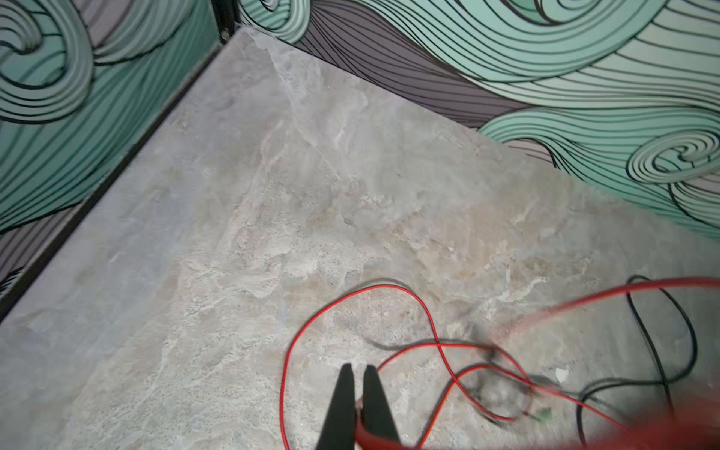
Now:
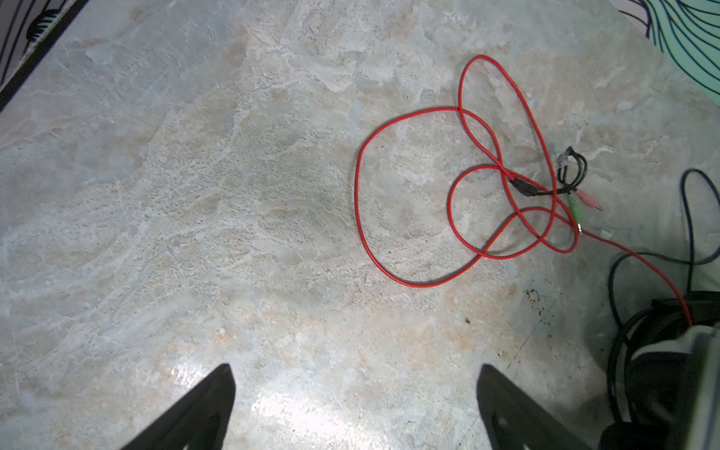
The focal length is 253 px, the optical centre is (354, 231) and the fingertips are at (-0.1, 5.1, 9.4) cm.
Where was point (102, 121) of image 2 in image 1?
[32, 389]
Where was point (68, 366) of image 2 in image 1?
out of view
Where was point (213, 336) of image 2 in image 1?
out of view
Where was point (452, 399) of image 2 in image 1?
out of view
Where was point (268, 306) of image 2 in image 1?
out of view
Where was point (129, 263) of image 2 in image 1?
out of view
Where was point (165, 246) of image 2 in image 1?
out of view
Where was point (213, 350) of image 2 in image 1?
out of view
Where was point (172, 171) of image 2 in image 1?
[94, 425]
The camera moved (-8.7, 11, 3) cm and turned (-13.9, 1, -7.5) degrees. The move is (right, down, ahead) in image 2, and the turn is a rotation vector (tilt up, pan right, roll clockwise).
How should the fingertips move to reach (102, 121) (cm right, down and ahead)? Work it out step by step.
In image 1: (32, 389)
Lens distortion: small, but non-square pixels can throw off triangulation
Estimated depth ≈ 18.9 cm
Right of the camera ≈ -18.9 cm
Down from the camera ≈ -7.8 cm
From the fingertips = (right, down, depth) - fingertips = (-18.9, -7.8, 18.9) - (-0.1, 5.1, 9.4) = (-18.8, -12.9, 9.5) cm
Would the fingertips close on that exact spot? no
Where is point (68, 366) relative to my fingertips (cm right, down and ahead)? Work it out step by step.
In image 1: out of view, so can't triangulate
Estimated depth ≈ 17.1 cm
Right of the camera ≈ -19.5 cm
Down from the camera ≈ 8.6 cm
From the fingertips = (right, down, depth) - fingertips = (-19.5, 8.6, 17.1) - (-0.1, 5.1, 9.4) = (-19.4, 3.5, 7.7) cm
Would the fingertips close on that exact spot? no
